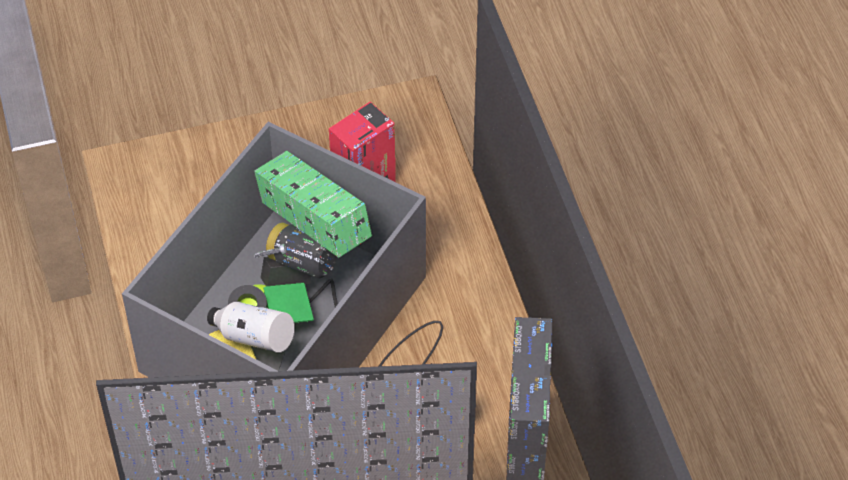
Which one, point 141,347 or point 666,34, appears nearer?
point 141,347

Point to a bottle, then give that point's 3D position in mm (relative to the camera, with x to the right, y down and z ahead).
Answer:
(253, 325), at (-263, 132, 3073)

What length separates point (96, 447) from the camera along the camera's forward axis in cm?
418.6

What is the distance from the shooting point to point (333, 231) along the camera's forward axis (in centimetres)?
307.7

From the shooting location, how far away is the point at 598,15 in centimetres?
491.8

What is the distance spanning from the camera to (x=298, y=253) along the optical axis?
3.150m

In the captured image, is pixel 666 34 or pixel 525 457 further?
pixel 666 34

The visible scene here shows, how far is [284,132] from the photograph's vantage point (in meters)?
3.229

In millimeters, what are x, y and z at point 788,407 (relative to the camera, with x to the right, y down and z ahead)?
(776, 357, 4243)

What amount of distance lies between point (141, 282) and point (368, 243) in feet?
1.435

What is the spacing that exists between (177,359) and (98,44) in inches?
75.84

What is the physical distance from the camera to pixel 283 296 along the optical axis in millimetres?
3209

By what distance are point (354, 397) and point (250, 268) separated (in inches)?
24.31

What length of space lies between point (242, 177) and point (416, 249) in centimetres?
30.6

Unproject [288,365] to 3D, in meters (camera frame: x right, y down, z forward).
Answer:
(-0.219, 0.203, 3.220)

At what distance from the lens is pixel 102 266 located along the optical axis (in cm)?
446.5

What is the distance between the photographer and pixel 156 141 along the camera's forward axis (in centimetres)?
350.3

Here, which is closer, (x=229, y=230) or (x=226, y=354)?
(x=226, y=354)
